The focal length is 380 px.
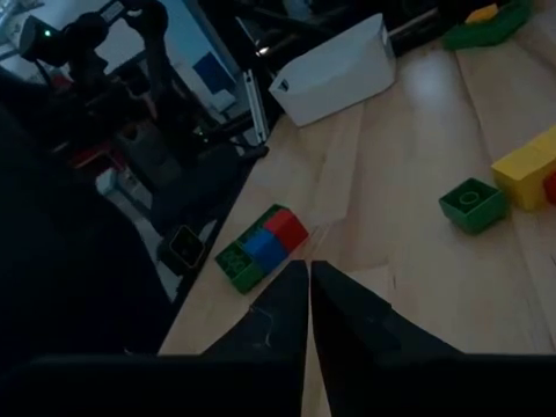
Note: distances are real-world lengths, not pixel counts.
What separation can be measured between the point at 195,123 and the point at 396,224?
68.1 centimetres

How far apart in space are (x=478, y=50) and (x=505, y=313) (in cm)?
41.7

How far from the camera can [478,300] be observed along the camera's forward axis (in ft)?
0.785

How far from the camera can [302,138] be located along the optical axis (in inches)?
24.22

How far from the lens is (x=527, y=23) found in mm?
486

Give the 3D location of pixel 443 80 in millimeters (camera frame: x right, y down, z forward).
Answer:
(217, -169, 496)

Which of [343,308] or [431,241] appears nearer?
[343,308]

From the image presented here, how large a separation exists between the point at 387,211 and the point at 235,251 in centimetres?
16.0

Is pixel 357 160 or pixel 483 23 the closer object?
pixel 357 160

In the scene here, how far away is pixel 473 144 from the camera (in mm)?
362

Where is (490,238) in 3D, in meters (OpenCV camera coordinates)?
(0.153, 0.021, 0.271)

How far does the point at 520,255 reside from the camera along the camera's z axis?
0.812 feet

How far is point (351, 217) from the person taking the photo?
0.381 meters

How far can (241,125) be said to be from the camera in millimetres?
810

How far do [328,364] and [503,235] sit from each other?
9.28 inches

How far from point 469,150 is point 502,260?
14.4 cm

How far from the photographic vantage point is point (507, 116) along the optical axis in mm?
364

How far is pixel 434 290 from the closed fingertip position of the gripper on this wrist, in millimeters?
188

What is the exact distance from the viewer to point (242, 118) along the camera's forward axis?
2.674 feet

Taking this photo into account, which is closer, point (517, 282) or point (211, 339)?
point (517, 282)

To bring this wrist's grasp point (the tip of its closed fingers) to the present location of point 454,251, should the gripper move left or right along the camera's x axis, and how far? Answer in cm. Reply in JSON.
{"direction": "right", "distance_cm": 12.1}

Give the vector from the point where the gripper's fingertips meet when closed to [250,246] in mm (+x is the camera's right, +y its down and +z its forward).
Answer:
(-37, 19, 274)

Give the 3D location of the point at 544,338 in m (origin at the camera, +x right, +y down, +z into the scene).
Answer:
(0.144, 0.071, 0.202)

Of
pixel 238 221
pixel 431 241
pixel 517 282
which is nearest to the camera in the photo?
pixel 517 282

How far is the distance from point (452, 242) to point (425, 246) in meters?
0.020

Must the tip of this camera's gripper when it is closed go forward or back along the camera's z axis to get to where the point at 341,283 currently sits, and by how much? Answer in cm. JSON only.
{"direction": "back", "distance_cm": 2.1}

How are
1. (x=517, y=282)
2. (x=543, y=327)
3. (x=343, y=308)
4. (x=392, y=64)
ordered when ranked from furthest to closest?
(x=392, y=64), (x=517, y=282), (x=543, y=327), (x=343, y=308)
